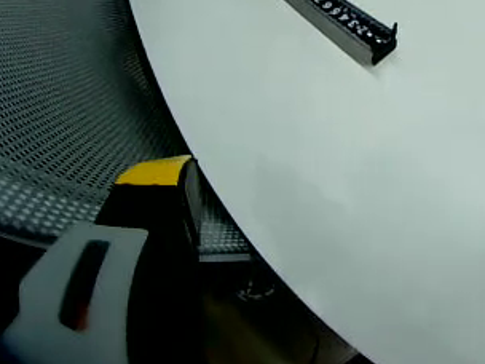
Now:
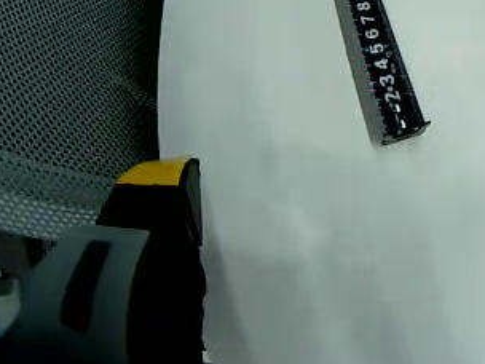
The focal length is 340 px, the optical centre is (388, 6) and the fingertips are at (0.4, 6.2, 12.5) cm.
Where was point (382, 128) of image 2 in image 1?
[367, 53]
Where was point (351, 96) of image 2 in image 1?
[329, 49]
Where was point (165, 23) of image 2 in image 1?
[155, 68]
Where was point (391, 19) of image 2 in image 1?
out of view
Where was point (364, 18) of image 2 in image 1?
out of view
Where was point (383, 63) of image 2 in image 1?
[345, 16]
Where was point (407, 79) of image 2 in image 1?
[369, 16]
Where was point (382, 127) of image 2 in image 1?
[367, 52]
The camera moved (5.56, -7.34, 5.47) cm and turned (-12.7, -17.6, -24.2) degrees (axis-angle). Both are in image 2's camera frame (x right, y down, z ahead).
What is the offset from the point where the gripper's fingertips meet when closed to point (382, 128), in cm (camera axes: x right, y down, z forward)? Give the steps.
In image 1: (367, 53)
Lens distortion: small
Without the rotation = (367, 53) rotated by (12.7, 17.6, 24.2) degrees = (468, -12)
Shift in y = -12 - 128 = -140 px
Pixels from centre = -12 - 6 = -18 px
Depth = (focal length * move down - pixels from centre * move ahead) / shift = (340 * (-7.34) - (-18) * 5.47) / (-140) = (-2495.6 - (-98.46)) / (-140) = -2397.14 / (-140) = 17.1 cm
Right of the camera: about -0.3 cm
Down from the camera: about 6.4 cm
Offset = (right, down, depth) - fingertips = (-0.3, 6.4, 17.1) - (0.4, 6.2, 12.5) = (-0.7, 0.2, 4.6) cm
Between the fingers? no
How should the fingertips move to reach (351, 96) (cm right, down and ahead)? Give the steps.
In image 1: (329, 49)
Lens distortion: small
Without the rotation = (329, 49) rotated by (12.7, 17.6, 24.2) degrees = (435, -31)
Shift in y = -31 - 96 = -127 px
Pixels from centre = -31 - 6 = -37 px
Depth = (focal length * move down - pixels from centre * move ahead) / shift = (340 * (-7.34) - (-37) * 5.47) / (-127) = (-2495.6 - (-202.39)) / (-127) = -2293.21 / (-127) = 18.1 cm
Right of the camera = (x - centre x) * depth / focal length = (351 - 388) * 18.1 / 340 = -2.0 cm
Down from the camera = (y - centre y) * depth / focal length = (96 - 6) * 18.1 / 340 = 4.8 cm
Offset = (right, down, depth) - fingertips = (-2.0, 4.8, 18.1) - (0.4, 6.2, 12.5) = (-2.4, -1.4, 5.6) cm
Between the fingers? no
